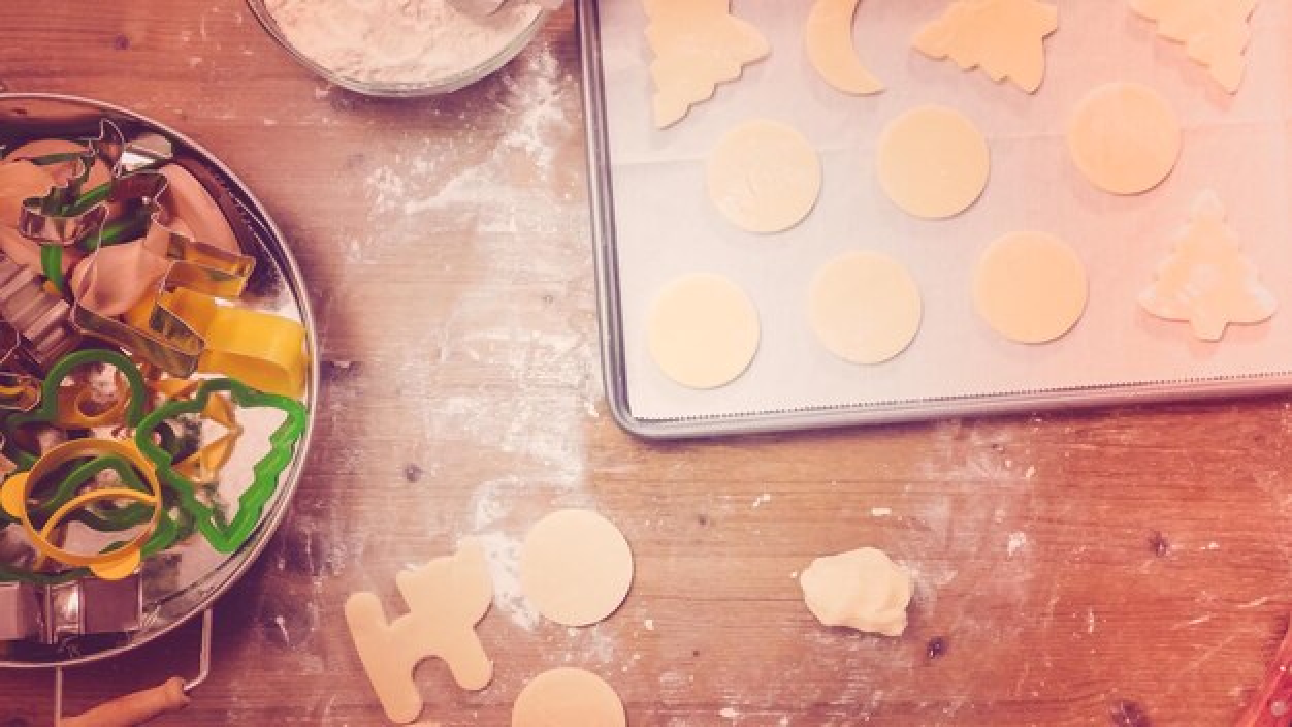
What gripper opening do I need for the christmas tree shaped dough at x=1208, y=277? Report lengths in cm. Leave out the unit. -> 7.6
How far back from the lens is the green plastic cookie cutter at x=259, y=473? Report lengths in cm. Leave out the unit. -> 82.6
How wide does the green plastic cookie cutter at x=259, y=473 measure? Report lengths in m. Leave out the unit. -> 0.076
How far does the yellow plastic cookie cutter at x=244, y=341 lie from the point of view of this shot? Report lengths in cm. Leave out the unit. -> 82.7
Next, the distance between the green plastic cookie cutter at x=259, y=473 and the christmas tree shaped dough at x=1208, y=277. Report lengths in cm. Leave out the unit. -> 50.4
